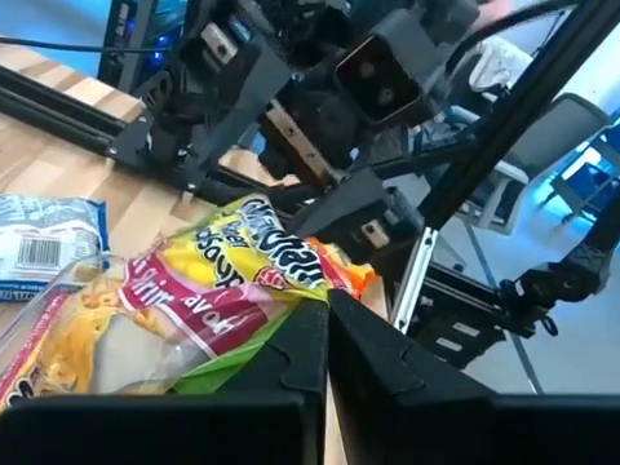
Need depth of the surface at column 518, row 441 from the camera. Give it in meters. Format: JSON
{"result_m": 0.037}
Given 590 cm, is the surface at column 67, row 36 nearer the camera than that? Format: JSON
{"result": true}
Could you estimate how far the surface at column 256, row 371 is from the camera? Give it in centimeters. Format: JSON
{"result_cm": 6.4}
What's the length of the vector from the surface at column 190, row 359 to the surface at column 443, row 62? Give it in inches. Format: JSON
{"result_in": 8.6}
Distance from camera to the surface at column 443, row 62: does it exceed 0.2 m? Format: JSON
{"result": true}
